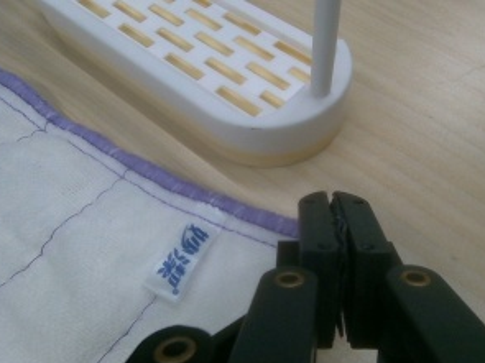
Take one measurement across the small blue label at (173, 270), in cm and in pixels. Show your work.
Physical size ≈ 2.8 cm
Edge pixels: (159, 296), (200, 225)
Apparent size = √((200 − 159)² + (296 − 225)²) = 82 px
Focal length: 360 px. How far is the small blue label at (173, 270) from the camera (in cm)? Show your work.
Depth = focal length × physical size ÷ apparent size = 360 × 2.8 ÷ 82 = 12.3 cm
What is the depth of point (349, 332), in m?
0.079
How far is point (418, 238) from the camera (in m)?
0.130
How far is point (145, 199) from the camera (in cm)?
13.5
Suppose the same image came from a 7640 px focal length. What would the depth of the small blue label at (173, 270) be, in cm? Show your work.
Depth = focal length × physical size ÷ apparent size = 7640 × 2.8 ÷ 82 = 260.9 cm
